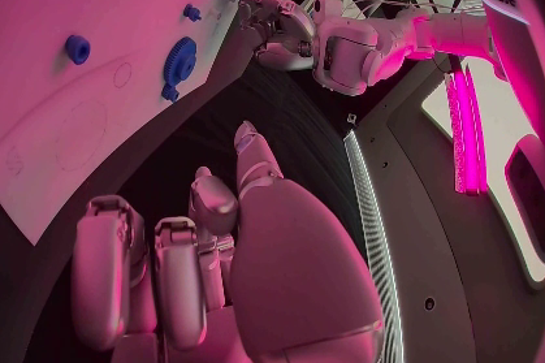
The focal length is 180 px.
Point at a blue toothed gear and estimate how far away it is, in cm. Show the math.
Location: (180, 64)
Opposite edges: (163, 96), (192, 39)
Apparent size = √((192 − 163)² + (96 − 39)²) = 64 px
True size ≈ 7.7 cm
Distance = focal length × true size / apparent size = 180 × 7.7 / 64 = 21.7 cm
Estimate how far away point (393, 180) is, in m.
1.890
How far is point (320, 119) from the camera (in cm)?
232.9
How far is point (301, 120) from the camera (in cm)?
172.3
